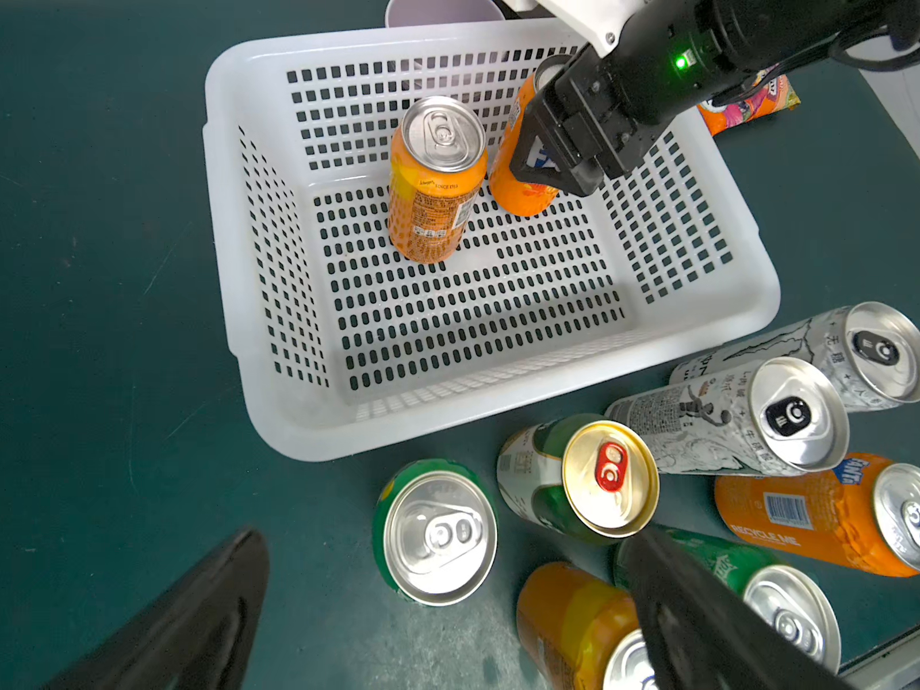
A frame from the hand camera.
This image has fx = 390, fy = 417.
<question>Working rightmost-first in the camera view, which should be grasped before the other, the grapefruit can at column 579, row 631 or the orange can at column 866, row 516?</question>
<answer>the orange can</answer>
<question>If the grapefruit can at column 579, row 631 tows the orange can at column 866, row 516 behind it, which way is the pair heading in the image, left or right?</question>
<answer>left</answer>
